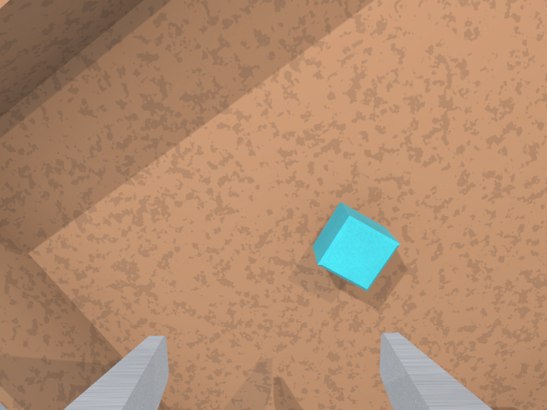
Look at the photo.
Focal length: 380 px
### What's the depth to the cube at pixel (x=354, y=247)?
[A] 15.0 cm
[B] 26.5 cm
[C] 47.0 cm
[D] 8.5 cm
A

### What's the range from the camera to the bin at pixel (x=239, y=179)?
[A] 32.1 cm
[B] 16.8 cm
B

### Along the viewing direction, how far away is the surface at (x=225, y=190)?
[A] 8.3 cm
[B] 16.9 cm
B

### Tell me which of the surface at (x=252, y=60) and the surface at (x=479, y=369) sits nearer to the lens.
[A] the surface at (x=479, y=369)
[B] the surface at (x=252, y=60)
B

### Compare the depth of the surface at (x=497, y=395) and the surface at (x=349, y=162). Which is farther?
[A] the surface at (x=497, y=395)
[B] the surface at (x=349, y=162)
A

